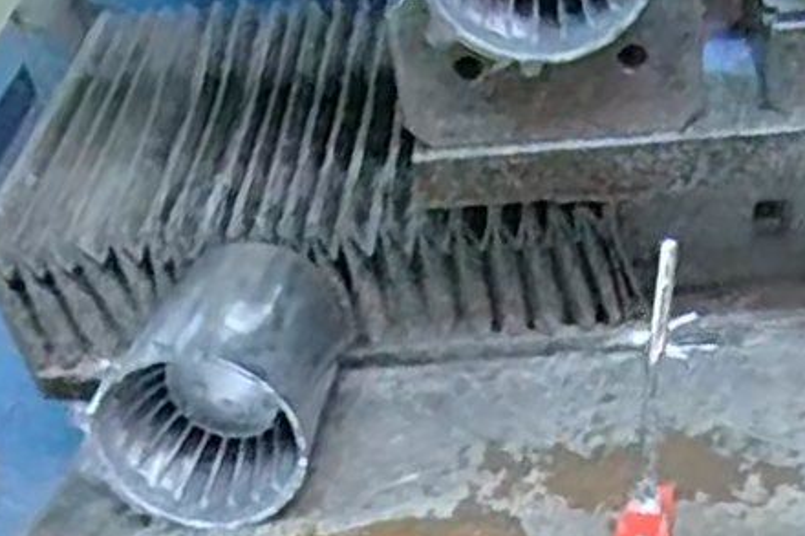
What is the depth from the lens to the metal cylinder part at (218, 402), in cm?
56.1
